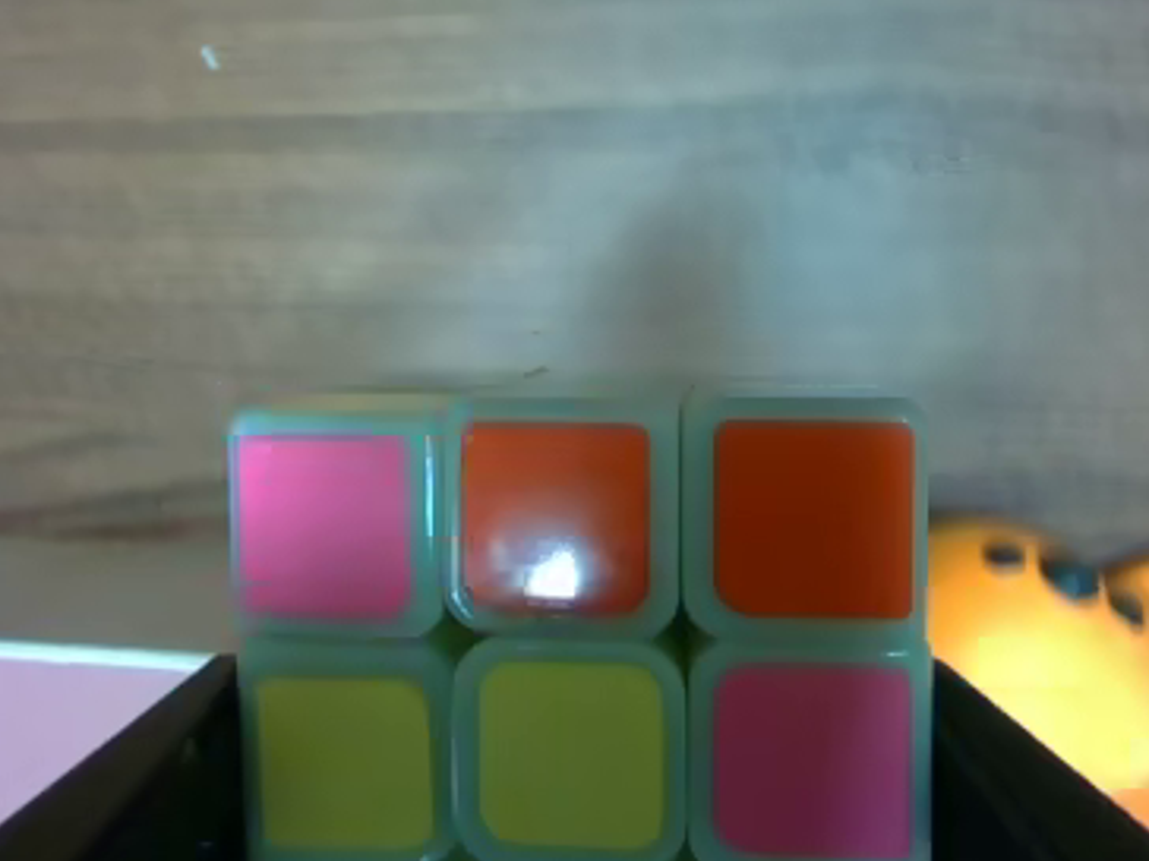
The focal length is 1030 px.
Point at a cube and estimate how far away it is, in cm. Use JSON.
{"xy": [569, 708], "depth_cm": 7.9}
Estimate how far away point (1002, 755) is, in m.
0.073
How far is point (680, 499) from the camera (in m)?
0.079
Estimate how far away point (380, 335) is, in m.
0.294
